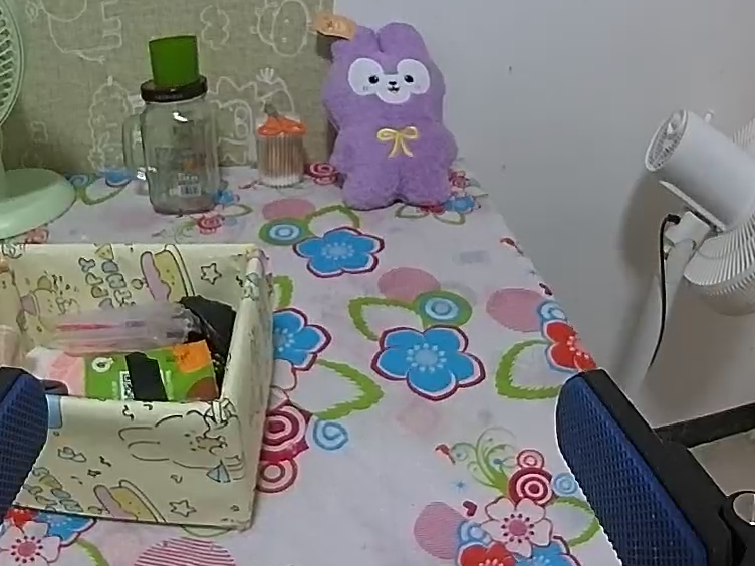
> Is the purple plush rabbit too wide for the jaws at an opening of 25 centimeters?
no
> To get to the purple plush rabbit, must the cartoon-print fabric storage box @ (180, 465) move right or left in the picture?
right
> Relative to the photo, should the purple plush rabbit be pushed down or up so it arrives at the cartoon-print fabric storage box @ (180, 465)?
down
